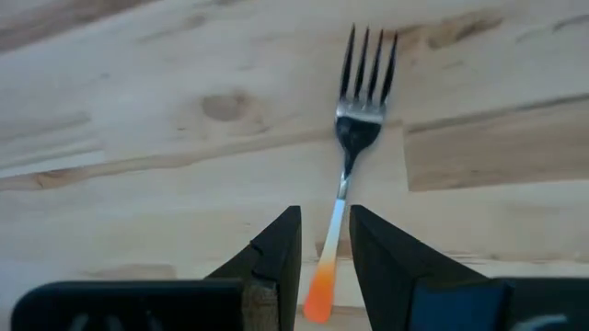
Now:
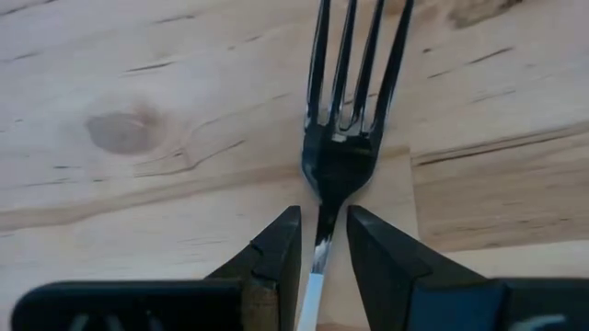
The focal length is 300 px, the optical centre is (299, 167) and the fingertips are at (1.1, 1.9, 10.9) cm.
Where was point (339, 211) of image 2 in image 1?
[356, 158]
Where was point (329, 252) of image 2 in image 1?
[349, 185]
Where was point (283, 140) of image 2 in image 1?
[325, 113]
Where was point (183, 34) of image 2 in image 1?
[268, 49]
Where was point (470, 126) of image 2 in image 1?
[441, 108]
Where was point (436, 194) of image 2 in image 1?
[419, 152]
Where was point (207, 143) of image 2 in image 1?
[277, 115]
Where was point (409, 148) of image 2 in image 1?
[402, 122]
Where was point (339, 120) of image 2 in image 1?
[358, 102]
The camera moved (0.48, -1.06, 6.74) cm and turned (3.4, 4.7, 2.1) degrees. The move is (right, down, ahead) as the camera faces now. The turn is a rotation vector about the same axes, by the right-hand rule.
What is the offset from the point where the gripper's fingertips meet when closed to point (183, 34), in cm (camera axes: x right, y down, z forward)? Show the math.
In image 1: (268, 49)
Lens distortion: small
With the camera's turn undone = (268, 49) rotated by (-3.4, -4.7, -2.1) degrees = (240, 69)
Disparity in x = 240 − 183 = 57 px
Pixels from centre = 240 − 299 = -59 px
Depth = (focal length × move right − pixels from centre × move ahead) / disparity = (300 × 0.48 − (-59) × 6.74) / 57 = (144 − (-397.66)) / 57 = 541.66 / 57 = 9.5 cm
Right of the camera = (x − centre x) × depth / focal length = (183 − 299) × 9.5 / 300 = -3.7 cm
Down from the camera = (y − centre y) × depth / focal length = (34 − 167) × 9.5 / 300 = -4.2 cm
From the fingertips = (right, down, depth) − fingertips = (-3.7, -4.2, 9.5) − (1.1, 1.9, 10.9) = (-4.8, -6.1, -1.4) cm
Would closing now pinch that exact spot? no
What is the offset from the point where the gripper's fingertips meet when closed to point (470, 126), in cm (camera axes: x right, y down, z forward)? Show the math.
In image 1: (441, 108)
Lens distortion: small
With the camera's turn undone = (441, 108) rotated by (-3.4, -4.7, -2.1) degrees = (409, 123)
Disparity in x = 409 − 470 = -61 px
Pixels from centre = 409 − 299 = 110 px
Depth = (focal length × move right − pixels from centre × move ahead) / disparity = (300 × 0.48 − 110 × 6.74) / (-61) = (144 − 741.4) / (-61) = -597.4 / (-61) = 9.8 cm
Right of the camera = (x − centre x) × depth / focal length = (470 − 299) × 9.8 / 300 = 5.6 cm
Down from the camera = (y − centre y) × depth / focal length = (126 − 167) × 9.8 / 300 = -1.3 cm
From the fingertips = (right, down, depth) − fingertips = (5.6, -1.3, 9.8) − (1.1, 1.9, 10.9) = (4.5, -3.2, -1.1) cm
Would closing now pinch that exact spot? no
